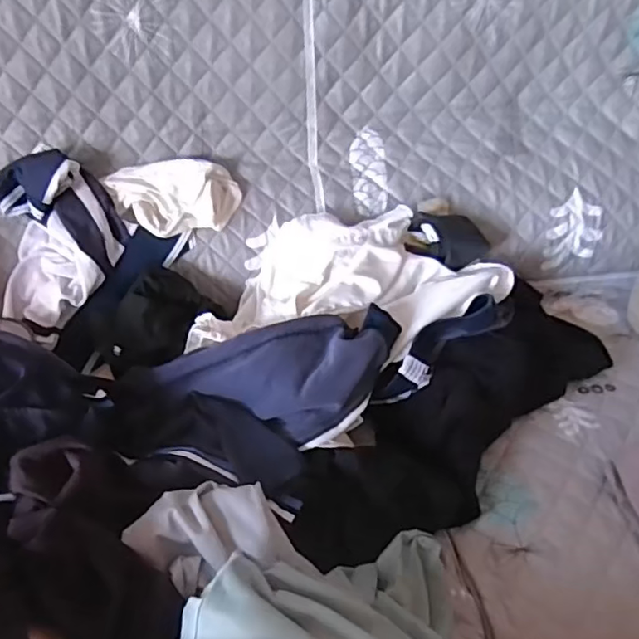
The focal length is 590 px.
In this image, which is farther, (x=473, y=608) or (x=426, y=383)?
(x=426, y=383)

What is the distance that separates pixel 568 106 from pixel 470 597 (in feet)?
2.429

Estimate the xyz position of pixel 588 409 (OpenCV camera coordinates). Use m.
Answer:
(0.360, 0.130, 0.850)

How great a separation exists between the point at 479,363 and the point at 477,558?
251mm

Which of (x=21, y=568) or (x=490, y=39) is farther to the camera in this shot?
(x=490, y=39)

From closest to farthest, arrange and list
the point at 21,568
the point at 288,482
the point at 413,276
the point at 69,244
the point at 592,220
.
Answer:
the point at 21,568
the point at 288,482
the point at 69,244
the point at 413,276
the point at 592,220

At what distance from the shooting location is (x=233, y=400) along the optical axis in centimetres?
70.9

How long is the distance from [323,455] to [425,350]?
224 mm

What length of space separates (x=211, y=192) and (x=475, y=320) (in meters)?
0.404

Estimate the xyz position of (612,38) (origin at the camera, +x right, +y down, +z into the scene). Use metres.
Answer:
(0.401, -0.383, 0.968)

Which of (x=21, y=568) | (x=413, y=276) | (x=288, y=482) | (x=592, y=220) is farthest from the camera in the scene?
(x=592, y=220)

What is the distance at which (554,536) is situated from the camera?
0.712 metres

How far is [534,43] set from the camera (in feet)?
3.063

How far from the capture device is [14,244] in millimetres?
810

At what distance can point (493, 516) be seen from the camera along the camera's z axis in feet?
2.423

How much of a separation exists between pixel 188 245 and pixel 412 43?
0.402 m

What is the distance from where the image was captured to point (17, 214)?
80.0 cm

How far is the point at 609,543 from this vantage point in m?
0.711

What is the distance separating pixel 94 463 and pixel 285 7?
611mm

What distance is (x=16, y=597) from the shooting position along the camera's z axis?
450mm

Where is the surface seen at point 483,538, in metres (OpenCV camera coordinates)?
(0.198, 0.272, 0.723)

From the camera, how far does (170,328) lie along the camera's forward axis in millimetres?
759

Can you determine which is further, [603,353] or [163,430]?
[603,353]
